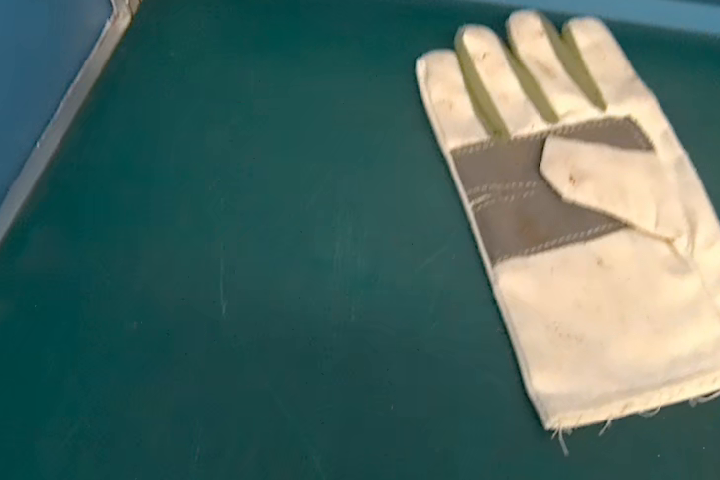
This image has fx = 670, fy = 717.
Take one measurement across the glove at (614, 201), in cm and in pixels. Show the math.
Real size: about 12.7 cm
Edges: (480, 250), (695, 172)
Size in the image = sqrt((695 - 480)^2 + (250 - 172)^2) = 229 px
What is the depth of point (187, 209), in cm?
34.2
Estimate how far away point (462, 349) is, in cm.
31.0
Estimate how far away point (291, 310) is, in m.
0.32
